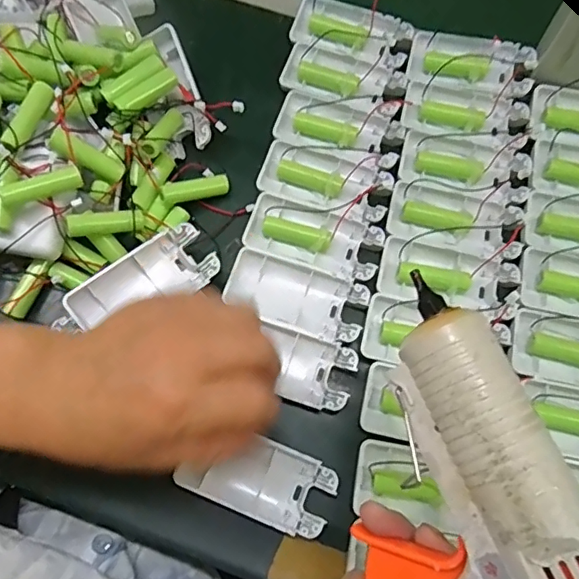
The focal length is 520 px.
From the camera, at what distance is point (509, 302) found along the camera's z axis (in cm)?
35.3

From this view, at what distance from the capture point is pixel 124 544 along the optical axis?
361mm

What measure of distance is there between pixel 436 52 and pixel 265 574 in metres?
0.397

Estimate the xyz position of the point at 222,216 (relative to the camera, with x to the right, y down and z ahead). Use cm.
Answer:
(-5.0, -5.3, 38.6)

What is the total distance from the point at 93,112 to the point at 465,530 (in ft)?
1.128

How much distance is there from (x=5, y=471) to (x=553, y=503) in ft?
1.024

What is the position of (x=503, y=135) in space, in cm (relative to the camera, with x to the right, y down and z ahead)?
(16.1, -11.5, 39.4)

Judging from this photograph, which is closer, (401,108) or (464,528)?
(464,528)

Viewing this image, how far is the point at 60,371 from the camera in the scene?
0.825 ft

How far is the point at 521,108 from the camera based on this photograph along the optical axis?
1.319ft

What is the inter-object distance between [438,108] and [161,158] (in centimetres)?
21.3

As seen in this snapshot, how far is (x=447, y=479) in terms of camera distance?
0.699ft

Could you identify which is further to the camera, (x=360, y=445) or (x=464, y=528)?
(x=360, y=445)

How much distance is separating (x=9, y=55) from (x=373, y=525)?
362mm

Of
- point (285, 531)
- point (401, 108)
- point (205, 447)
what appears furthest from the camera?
point (401, 108)

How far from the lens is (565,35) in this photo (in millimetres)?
377

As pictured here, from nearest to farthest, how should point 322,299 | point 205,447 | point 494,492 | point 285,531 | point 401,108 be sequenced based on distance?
point 494,492 → point 205,447 → point 285,531 → point 322,299 → point 401,108

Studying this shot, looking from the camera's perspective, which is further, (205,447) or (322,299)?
(322,299)

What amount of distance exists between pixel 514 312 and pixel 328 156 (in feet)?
0.563

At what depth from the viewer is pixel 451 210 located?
0.380m

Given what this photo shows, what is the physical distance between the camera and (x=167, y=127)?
0.386 meters

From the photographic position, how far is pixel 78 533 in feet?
1.186

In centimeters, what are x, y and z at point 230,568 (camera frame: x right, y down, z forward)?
(-3.6, 17.1, 31.8)
